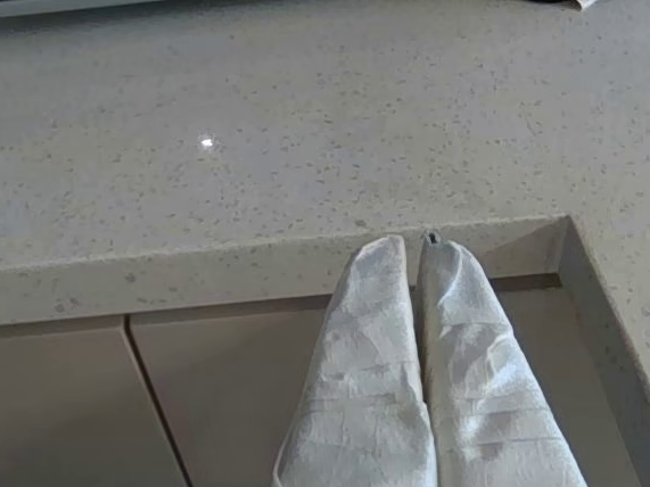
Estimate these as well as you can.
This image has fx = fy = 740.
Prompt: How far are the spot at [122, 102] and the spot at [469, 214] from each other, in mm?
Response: 202 mm

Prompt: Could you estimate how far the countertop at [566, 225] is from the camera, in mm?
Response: 334 mm

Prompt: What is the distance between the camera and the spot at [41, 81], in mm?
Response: 429 mm

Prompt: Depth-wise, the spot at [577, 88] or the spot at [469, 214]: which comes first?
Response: the spot at [469, 214]

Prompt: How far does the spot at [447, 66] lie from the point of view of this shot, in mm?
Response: 412 mm

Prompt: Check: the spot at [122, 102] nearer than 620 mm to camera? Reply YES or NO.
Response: YES

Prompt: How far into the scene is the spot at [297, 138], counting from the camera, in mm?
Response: 379 mm

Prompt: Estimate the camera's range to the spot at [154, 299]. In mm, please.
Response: 348 mm

